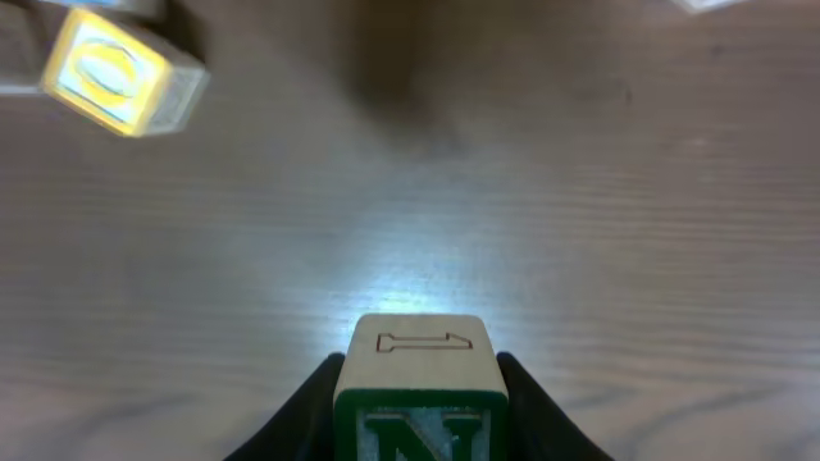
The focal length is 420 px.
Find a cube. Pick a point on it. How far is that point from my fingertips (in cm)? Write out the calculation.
Where the fingertips would meet: pixel (409, 378), depth ≈ 9.5 cm
Cube: pixel (419, 397), depth ≈ 7.0 cm
Ahead = object depth − fingertip depth = 7.0 − 9.5 = -2.5 cm
Right of the fingertips ≈ 0.2 cm
Down from the fingertips ≈ -0.6 cm
Distance = √(ahead² + right² + down²) = √((-2.5)² + 0.2² + (-0.6)²) = 2.6 cm
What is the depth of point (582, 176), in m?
0.18
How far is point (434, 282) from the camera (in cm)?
19.2
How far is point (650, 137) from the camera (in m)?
0.18
